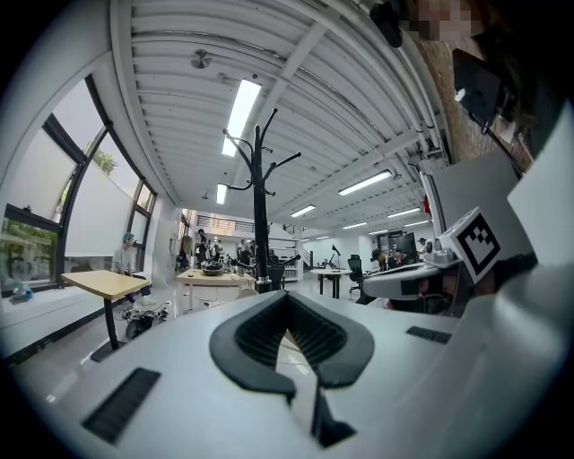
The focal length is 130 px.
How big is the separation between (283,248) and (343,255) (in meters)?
2.17

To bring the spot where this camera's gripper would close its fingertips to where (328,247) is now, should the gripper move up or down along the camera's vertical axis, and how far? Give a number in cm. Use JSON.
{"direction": "down", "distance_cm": 64.2}

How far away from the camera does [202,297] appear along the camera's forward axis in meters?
2.71

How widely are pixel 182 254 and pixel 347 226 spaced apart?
240.86 inches

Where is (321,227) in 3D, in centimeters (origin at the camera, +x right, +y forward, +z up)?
(122.3, 467.6, 3.6)

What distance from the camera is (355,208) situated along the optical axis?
4.30 m

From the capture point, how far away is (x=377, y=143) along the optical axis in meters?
1.97

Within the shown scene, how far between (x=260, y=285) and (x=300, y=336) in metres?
0.41

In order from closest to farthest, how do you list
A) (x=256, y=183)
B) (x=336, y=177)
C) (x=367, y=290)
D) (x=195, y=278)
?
1. (x=367, y=290)
2. (x=256, y=183)
3. (x=195, y=278)
4. (x=336, y=177)

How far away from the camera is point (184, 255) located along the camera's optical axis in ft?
13.79

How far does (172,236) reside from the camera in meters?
3.32

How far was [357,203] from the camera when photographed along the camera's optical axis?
13.973 ft

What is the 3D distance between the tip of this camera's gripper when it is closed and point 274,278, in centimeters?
209.6

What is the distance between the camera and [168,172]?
2.51 m

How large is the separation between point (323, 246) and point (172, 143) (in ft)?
16.21

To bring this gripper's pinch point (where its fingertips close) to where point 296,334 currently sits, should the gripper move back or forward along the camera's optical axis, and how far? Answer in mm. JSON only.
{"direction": "back", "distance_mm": 20}

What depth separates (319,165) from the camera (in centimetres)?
271.9

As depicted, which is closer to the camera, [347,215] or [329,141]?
[329,141]

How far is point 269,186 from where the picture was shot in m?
3.56

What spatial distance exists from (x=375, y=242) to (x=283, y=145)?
4773mm

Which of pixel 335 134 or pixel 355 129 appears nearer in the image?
pixel 355 129

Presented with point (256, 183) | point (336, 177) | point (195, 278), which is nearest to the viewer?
point (256, 183)

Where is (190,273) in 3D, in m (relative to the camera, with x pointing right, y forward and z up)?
(-1.365, 1.633, -0.649)

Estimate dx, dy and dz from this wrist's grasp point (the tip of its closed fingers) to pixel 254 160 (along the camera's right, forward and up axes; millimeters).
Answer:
(-157, 465, 368)

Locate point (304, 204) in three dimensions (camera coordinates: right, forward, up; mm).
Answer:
(578, 4356, 769)

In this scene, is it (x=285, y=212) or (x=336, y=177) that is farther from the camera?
(x=285, y=212)

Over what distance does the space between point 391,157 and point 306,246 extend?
358.4 centimetres
